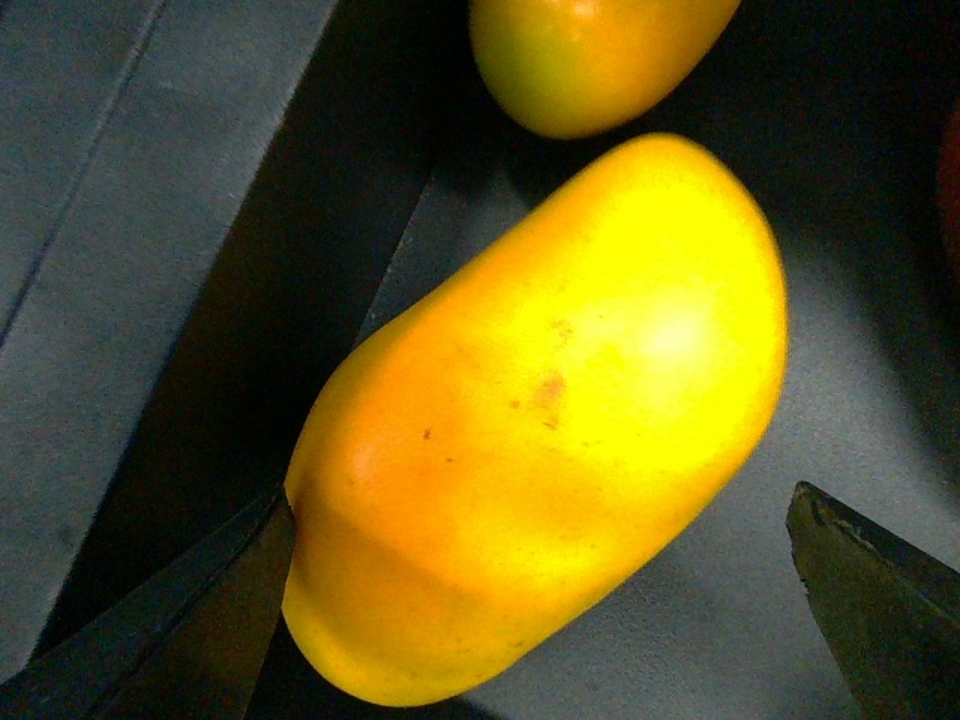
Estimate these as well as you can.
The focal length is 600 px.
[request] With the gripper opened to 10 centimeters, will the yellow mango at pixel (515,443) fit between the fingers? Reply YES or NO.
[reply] YES.
